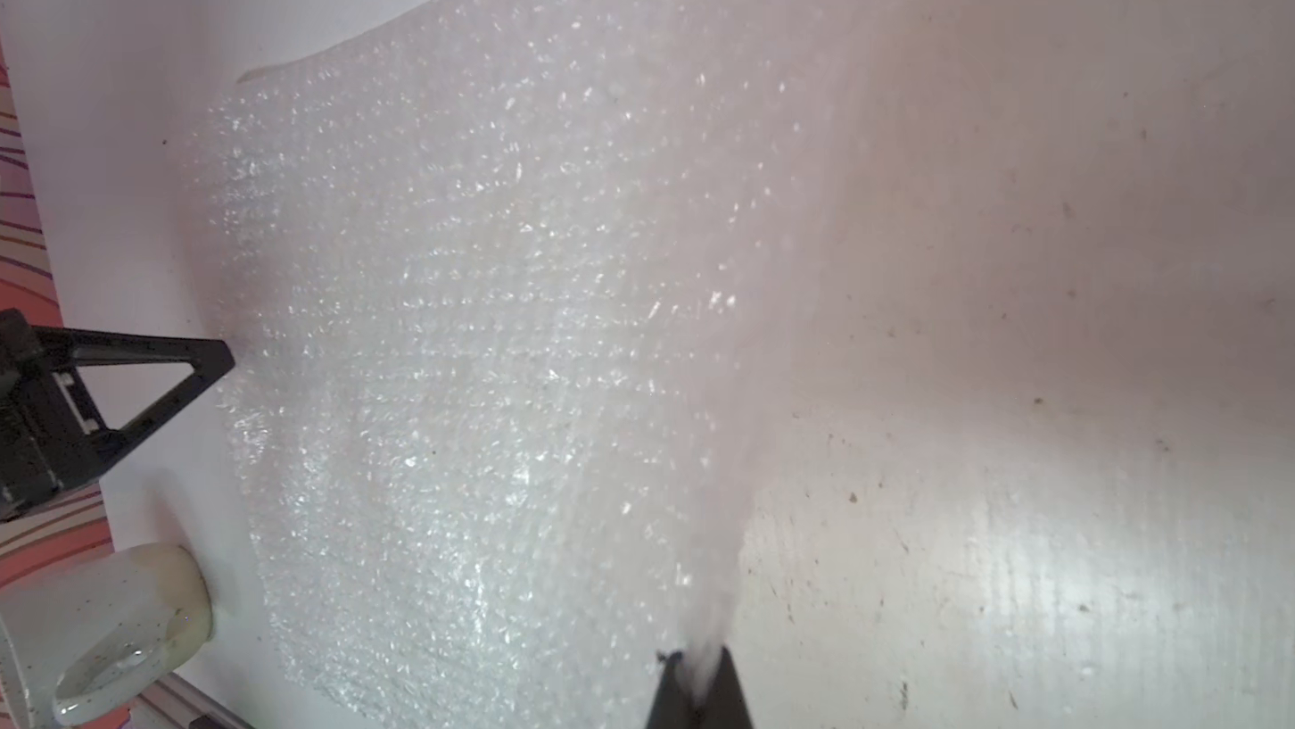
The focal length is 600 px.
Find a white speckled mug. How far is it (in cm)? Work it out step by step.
Pixel: (101, 629)
Edge pixels: (75, 563), (126, 703)
Size in the image = √((126 − 75)² + (703 − 563)²) = 149 px
True size ≈ 9.0 cm
Distance = focal length × true size / size in the image = 600 × 9.0 / 149 = 36.2 cm
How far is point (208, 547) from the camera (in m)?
0.411
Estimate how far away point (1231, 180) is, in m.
0.116
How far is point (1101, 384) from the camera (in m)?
0.131
